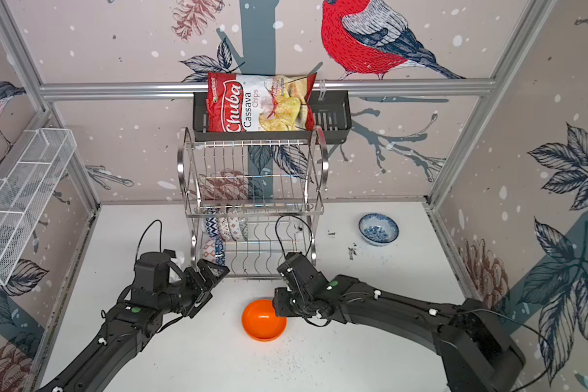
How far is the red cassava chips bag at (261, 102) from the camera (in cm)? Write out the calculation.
Real span ≈ 14.5 cm
Opposite edges: (261, 72), (261, 133)
Span in pixels = 133 − 72 = 61 px
Focal length ≈ 360 px
Depth = focal length × real span / span in pixels = 360 × 14.5 / 61 = 85.6 cm
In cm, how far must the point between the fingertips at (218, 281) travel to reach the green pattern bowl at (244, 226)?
31.4
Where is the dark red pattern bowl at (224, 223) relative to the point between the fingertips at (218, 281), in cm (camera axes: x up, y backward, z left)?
13.9, -16.9, -0.3
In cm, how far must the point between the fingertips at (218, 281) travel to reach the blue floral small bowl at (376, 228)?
58.7
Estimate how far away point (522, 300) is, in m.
0.887
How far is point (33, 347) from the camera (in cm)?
93.7
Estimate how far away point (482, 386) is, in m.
0.452
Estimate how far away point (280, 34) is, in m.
0.898
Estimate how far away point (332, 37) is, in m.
0.906
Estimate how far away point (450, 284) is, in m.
1.034
